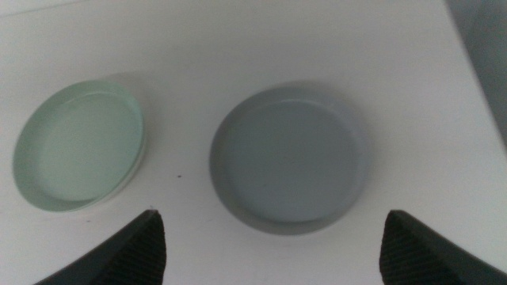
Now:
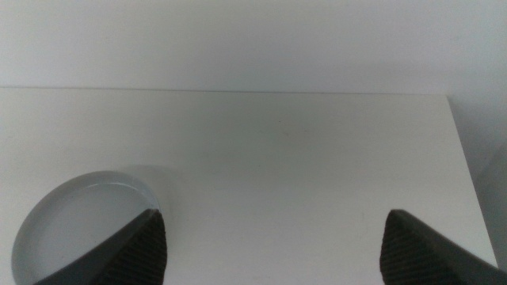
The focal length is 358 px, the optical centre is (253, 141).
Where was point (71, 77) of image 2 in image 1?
out of view
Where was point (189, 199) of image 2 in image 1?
[179, 90]
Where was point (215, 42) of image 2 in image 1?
out of view
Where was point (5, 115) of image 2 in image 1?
out of view
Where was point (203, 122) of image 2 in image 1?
[179, 14]
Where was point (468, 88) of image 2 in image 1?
out of view
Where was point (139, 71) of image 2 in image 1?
out of view
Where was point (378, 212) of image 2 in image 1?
[370, 62]
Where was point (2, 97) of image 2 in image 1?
out of view
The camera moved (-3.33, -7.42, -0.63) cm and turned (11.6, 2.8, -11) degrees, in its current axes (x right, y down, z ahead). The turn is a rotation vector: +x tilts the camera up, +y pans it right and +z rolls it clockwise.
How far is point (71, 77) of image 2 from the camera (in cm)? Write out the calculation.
Same point in image 1: out of view, so can't triangulate
Estimated depth ≈ 67.4 cm
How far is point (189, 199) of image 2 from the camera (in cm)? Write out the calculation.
Same point in image 1: (179, 90)
Lens distortion: small
Without the rotation = (179, 90) rotated by (-11.6, -2.8, 11) degrees = (166, 147)
Parallax in y = 147 − 199 = -52 px
Pixels from centre = 147 − 141 = 6 px
Depth = (focal length × move down − pixels from centre × move ahead) ÷ parallax = (358 × (-7.42) − 6 × (-0.63)) ÷ (-52) = (-2656.36 − (-3.78)) ÷ (-52) = -2652.58 ÷ (-52) = 51.0 cm
